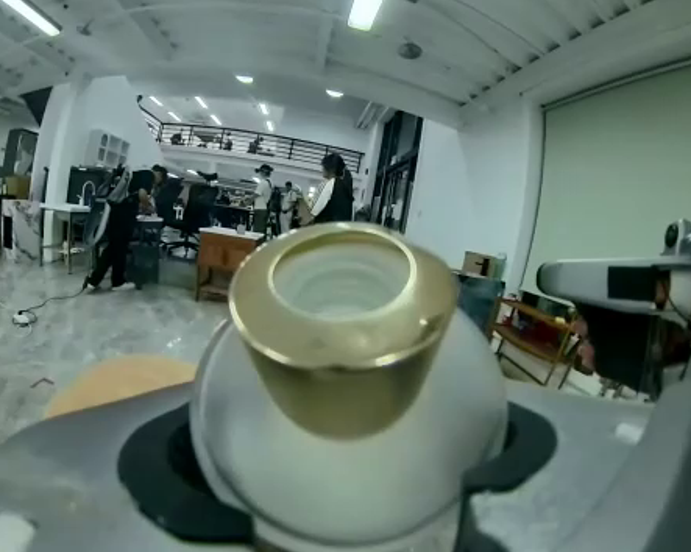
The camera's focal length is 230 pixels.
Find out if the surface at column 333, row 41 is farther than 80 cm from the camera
yes
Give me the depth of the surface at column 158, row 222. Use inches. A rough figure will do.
about 82 in
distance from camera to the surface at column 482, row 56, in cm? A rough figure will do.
about 138 cm
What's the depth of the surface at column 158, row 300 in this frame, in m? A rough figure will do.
about 1.89 m
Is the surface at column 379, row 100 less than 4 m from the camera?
yes
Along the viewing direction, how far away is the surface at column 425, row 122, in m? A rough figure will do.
about 3.18 m
